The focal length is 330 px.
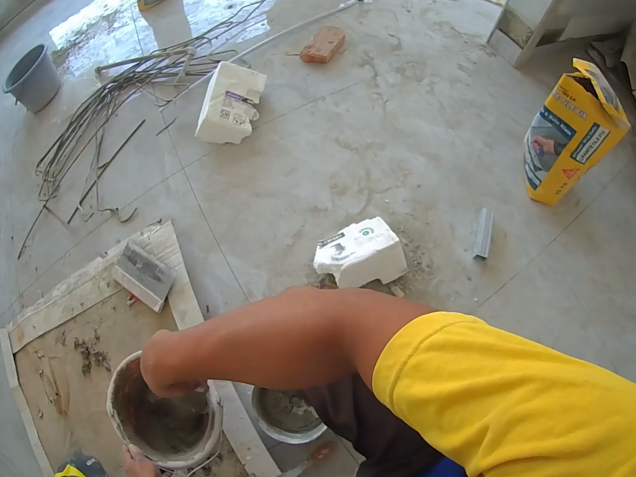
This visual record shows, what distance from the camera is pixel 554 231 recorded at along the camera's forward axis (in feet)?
2.822

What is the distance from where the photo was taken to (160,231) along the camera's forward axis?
0.828 metres

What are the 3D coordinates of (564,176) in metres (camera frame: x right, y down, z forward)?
(0.697, -0.188, 0.751)

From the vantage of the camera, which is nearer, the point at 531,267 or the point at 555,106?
the point at 555,106

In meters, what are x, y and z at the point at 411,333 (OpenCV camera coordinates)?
(0.064, 0.066, 0.218)

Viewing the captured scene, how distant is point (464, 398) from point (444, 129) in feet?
3.201

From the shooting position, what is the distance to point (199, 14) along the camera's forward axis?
1.229 metres

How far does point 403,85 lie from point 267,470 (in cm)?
122.2

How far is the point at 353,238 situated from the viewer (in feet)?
2.628

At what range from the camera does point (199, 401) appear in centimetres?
57.7

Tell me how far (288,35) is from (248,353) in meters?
1.267

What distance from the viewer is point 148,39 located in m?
1.187

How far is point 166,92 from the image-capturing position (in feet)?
3.495

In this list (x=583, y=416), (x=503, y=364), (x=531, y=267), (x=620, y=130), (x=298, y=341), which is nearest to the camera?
(x=583, y=416)

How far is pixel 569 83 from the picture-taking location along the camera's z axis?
22.42 inches

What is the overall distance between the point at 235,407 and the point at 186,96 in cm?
97.0

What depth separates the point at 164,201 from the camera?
912mm

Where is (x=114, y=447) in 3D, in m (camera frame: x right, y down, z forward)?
(-0.577, 0.544, 0.641)

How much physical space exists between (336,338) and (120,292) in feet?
2.561

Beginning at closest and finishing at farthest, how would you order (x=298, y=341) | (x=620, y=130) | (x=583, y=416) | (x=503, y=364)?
(x=583, y=416) < (x=503, y=364) < (x=298, y=341) < (x=620, y=130)

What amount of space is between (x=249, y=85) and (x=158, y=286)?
63.8 centimetres

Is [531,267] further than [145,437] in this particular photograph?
Yes

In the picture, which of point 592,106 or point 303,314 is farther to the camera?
point 592,106
